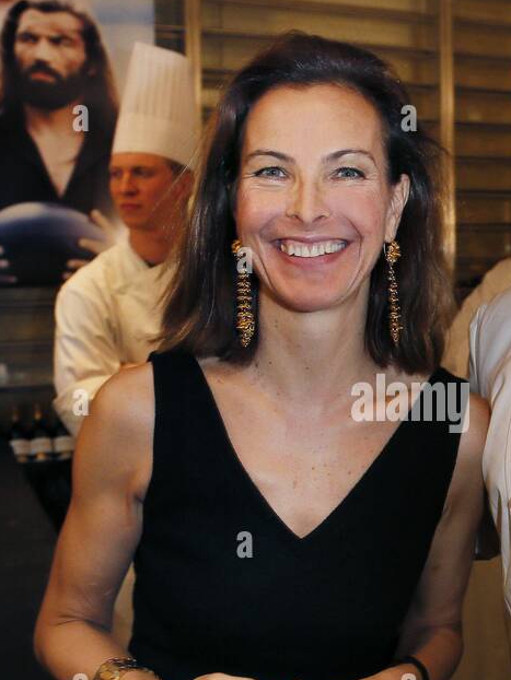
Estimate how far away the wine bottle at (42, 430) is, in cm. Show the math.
Edges: (42, 405), (41, 463)
Physical size ≈ 26.1 cm
Apparent size = √((42 - 41)² + (463 - 405)²) = 58 px
Focal length ≈ 1110 px
Depth = focal length · physical size / apparent size = 1110 · 26.1 / 58 = 499.5 cm
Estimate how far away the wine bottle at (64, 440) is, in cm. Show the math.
Edges: (64, 420), (61, 458)
Physical size ≈ 17.5 cm
Apparent size = √((64 - 61)² + (458 - 420)²) = 38 px
Depth = focal length · physical size / apparent size = 1110 · 17.5 / 38 = 511.2 cm
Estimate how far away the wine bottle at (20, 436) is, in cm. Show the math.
Edges: (22, 407), (20, 462)
Physical size ≈ 24.3 cm
Apparent size = √((22 - 20)² + (462 - 407)²) = 55 px
Depth = focal length · physical size / apparent size = 1110 · 24.3 / 55 = 490.4 cm
